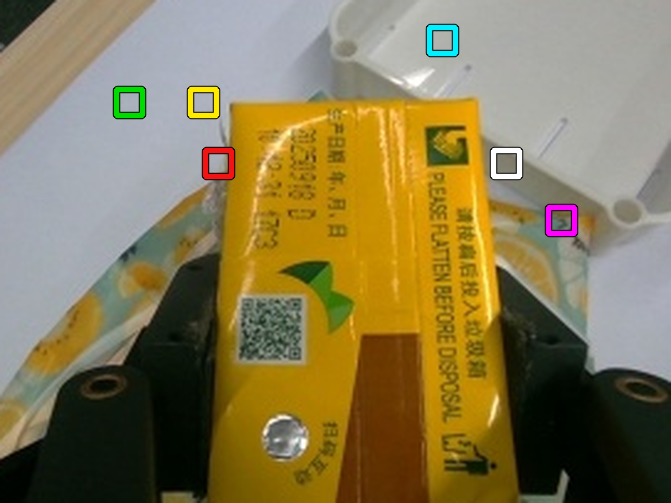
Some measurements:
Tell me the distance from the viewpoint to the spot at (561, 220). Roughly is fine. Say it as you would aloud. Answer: Two hundred sixty millimetres.
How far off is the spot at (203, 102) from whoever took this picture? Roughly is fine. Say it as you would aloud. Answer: Three hundred twenty-six millimetres.
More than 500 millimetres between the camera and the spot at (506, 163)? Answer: No.
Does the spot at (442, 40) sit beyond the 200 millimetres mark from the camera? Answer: Yes.
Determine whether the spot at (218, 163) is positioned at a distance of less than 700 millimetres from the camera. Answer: Yes.
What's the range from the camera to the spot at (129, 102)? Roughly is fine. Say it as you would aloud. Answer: Three hundred twenty-seven millimetres.
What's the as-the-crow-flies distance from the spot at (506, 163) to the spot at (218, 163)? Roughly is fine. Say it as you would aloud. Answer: One hundred fifty-eight millimetres.
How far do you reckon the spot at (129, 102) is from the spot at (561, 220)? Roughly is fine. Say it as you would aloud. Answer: Two hundred fifty-seven millimetres.
